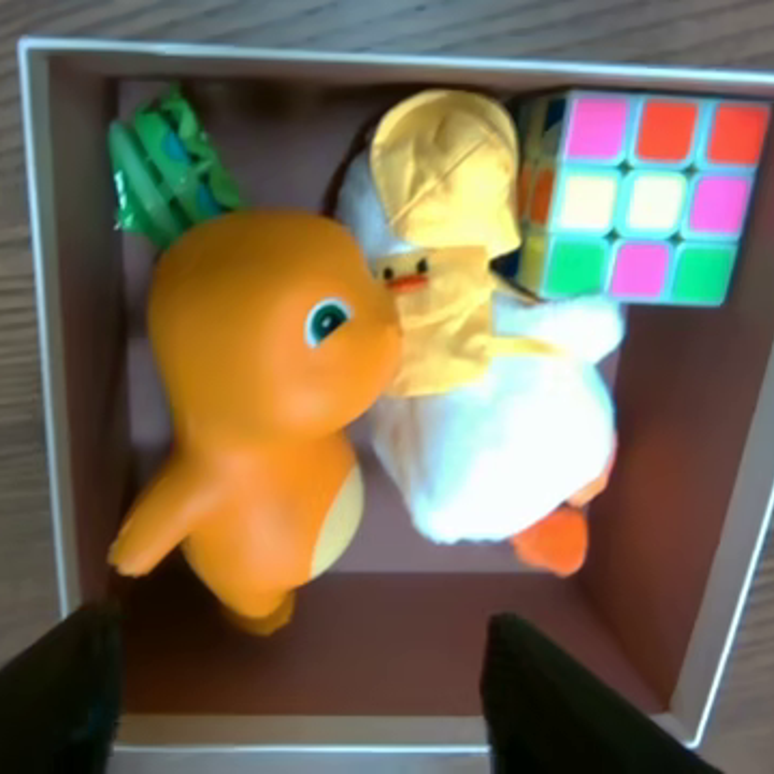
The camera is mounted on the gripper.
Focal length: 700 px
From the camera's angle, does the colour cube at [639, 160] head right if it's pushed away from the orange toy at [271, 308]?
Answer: yes
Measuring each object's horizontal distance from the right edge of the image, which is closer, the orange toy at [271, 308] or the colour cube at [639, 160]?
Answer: the colour cube
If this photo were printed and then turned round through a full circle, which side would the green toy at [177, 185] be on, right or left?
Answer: left
